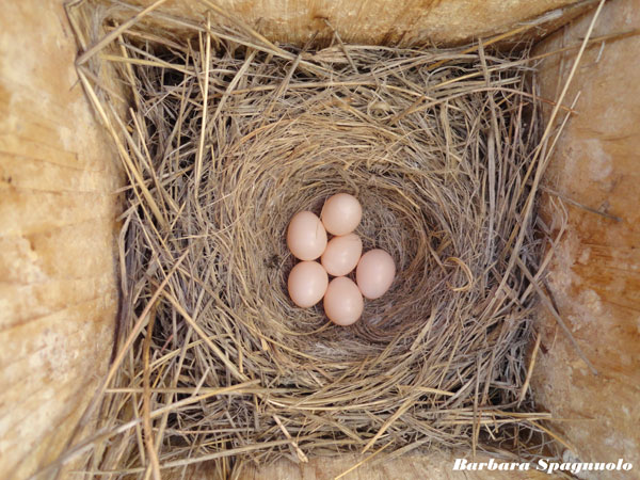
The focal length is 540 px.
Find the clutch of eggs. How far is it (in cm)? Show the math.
Pixel: (335, 261)
Opposite edges: (324, 203), (354, 322)
Size in the image = √((354 - 324)² + (322 - 203)²) = 123 px
Real size ≈ 4.8 cm
Depth = focal length · real size / size in the image = 540 · 4.8 / 123 = 21.1 cm
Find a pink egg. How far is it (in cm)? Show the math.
Pixel: (374, 273)
Opposite edges: (370, 299), (380, 250)
Size in the image = √((380 - 370)² + (299 - 250)²) = 50 px
Real size ≈ 2.0 cm
Depth = focal length · real size / size in the image = 540 · 2.0 / 50 = 21.6 cm
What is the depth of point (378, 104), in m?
0.18
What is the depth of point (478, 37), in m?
0.18
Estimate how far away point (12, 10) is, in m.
0.13
